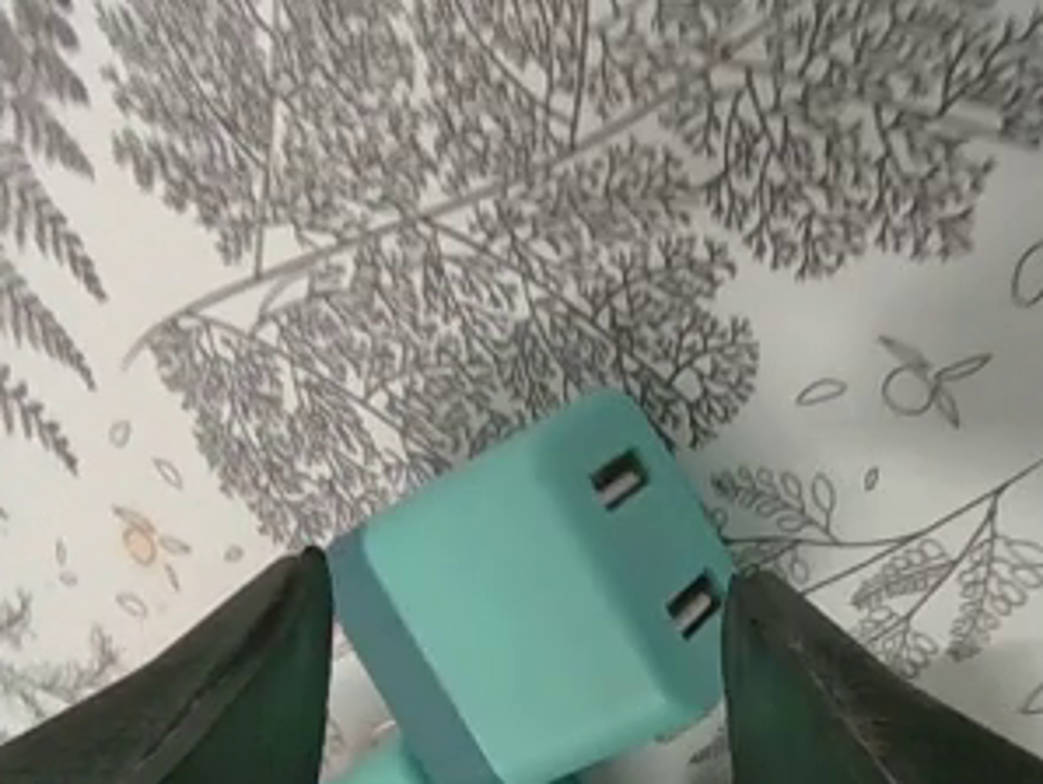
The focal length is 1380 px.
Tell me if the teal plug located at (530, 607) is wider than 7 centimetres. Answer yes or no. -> No.
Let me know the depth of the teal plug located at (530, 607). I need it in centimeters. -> 16.6 centimetres.
